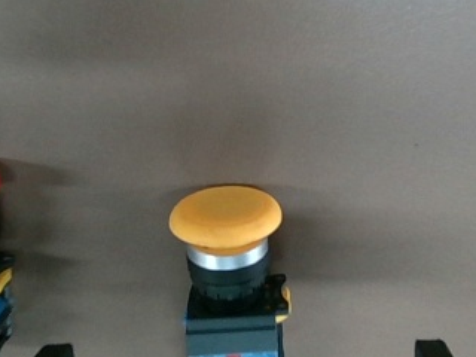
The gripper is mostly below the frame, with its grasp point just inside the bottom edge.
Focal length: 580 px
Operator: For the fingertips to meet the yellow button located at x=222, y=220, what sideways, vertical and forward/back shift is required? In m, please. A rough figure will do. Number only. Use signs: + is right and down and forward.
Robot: [-0.01, -0.03, 0.04]
